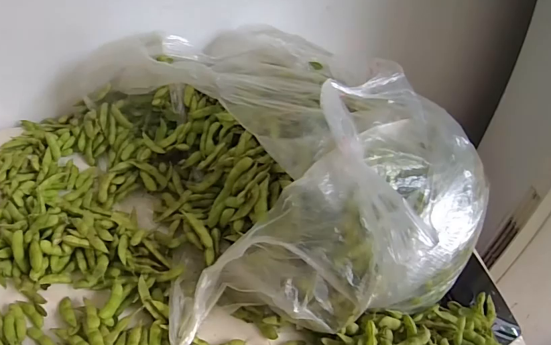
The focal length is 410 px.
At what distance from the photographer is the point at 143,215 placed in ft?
1.579

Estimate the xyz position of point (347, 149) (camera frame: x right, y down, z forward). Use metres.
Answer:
(0.062, -0.021, 0.347)

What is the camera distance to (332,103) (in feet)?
1.282

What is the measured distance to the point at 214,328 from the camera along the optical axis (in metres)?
0.394

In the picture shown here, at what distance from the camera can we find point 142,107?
56.6cm

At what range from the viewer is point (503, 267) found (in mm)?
734

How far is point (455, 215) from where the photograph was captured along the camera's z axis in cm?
38.6

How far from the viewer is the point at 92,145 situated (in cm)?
53.8

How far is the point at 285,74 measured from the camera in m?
0.538

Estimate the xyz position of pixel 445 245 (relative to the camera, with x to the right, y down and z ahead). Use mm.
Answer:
(172, 61, 379)

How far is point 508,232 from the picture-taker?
718mm
